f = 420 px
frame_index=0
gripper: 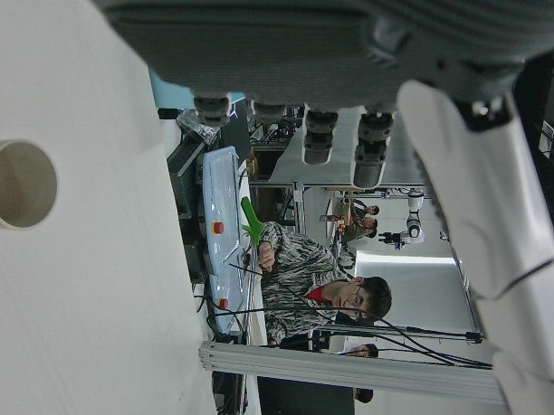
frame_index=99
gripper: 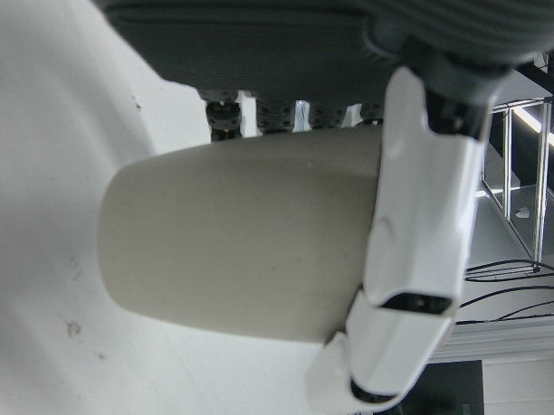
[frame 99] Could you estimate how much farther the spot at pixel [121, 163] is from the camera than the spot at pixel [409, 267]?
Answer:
The spot at pixel [121, 163] sits 15.2 centimeters further back.
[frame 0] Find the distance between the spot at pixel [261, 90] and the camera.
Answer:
About 9.6 centimeters.
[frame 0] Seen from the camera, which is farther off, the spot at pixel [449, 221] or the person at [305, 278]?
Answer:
My answer is the person at [305, 278].
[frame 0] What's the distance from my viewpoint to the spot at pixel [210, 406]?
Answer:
The camera is 104.2 centimeters from the spot at pixel [210, 406].
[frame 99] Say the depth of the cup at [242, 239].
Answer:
11.5 centimeters or so.
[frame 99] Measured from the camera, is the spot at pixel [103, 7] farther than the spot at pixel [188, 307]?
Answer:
Nope
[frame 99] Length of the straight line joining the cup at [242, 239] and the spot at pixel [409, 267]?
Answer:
I'd say 4.8 centimeters.
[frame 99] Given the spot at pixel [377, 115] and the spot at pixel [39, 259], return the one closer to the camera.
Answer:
I'd say the spot at pixel [377, 115].
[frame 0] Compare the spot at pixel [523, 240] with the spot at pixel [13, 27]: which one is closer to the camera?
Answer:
The spot at pixel [523, 240], by the look of it.
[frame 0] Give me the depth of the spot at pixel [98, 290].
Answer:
Roughly 61.9 centimeters.
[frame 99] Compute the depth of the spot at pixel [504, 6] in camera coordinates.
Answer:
The spot at pixel [504, 6] sits about 6.1 centimeters away.
